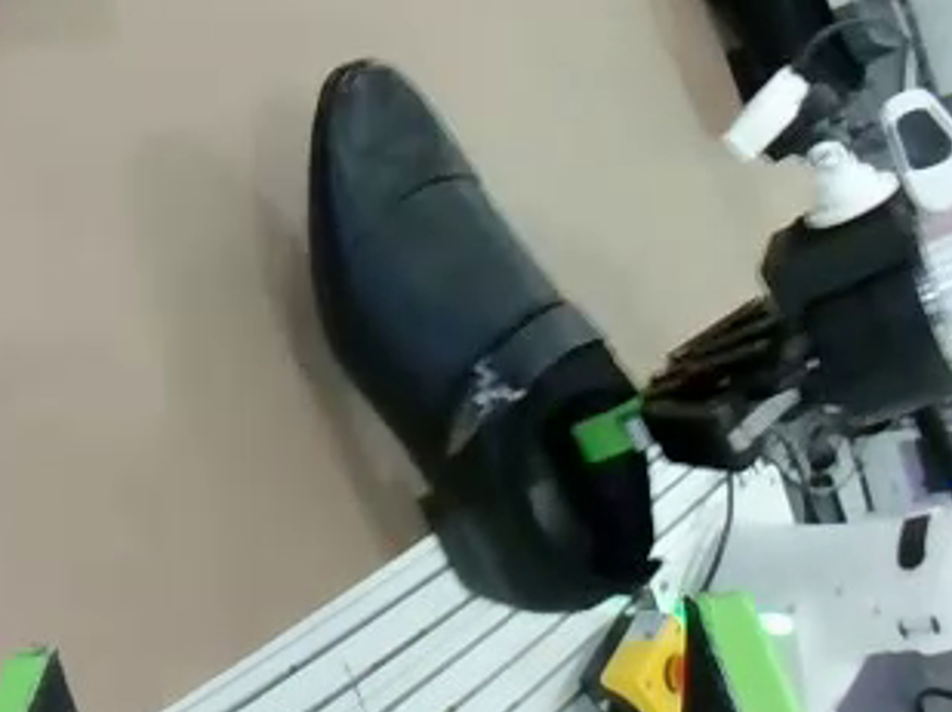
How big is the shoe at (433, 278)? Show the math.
Real size ≈ 27.1 cm
Opposite edges: (326, 84), (609, 596)
Size in the image = √((609 - 326)² + (596 - 84)²) = 585 px
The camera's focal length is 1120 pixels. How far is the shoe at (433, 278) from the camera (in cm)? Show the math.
Distance from the camera = focal length · real size / size in the image = 1120 · 27.1 / 585 = 51.9 cm
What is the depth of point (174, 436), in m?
0.49
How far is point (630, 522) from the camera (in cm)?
50.4
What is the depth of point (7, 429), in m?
0.44
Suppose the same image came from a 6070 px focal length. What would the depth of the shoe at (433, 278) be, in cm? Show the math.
Distance from the camera = focal length · real size / size in the image = 6070 · 27.1 / 585 = 281.2 cm
